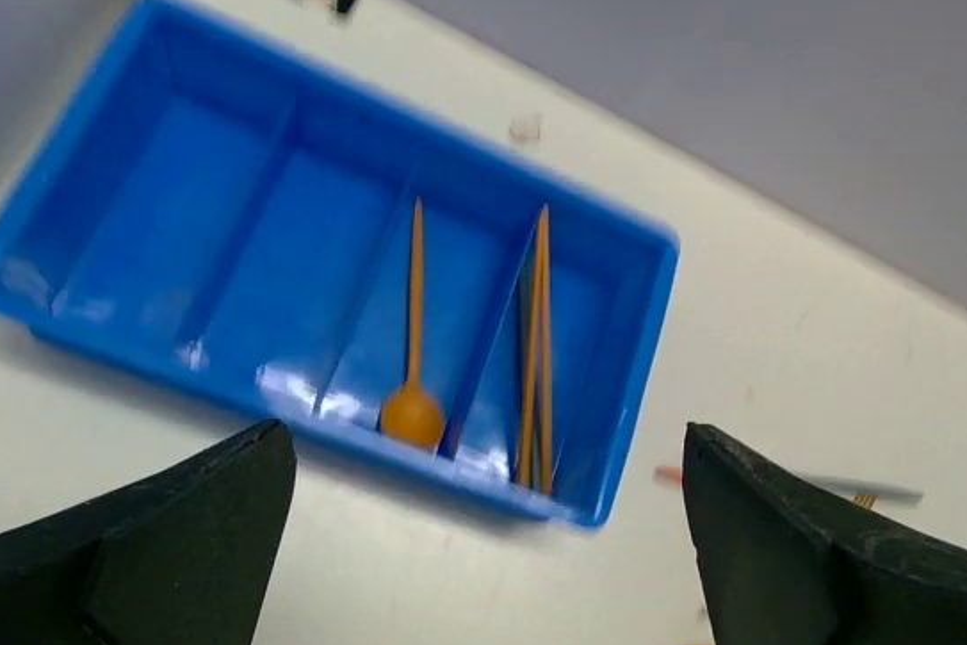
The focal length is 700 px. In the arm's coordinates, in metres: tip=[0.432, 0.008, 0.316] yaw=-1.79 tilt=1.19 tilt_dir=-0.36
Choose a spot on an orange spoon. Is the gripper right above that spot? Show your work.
Orange spoon: at (412, 344)
Going straight down, the gripper lands at: (335, 516)
Gap right in the image ≈ 0.040 m
Gap up in the image ≈ 0.110 m
Image right, in the arm's axes = (cos(yaw), sin(yaw)) = (cos(-1.79), sin(-1.79)) = (-0.217, -0.976)
Image up, in the arm's axes = (-sin(yaw), cos(yaw)) = (0.976, -0.217)
Move = gap right × image right + gap up × image up = 0.040 × (-0.217, -0.976) + 0.110 × (0.976, -0.217) = (0.099, -0.063) m
Goal = tip + move = (0.432, 0.008) + (0.099, -0.063) = (0.531, -0.055) m
Length of the move = √(0.099² + (-0.063)²) = 0.117 m
Lined up (within 0.02 m)? 0.117 ≥ 0.02, so no
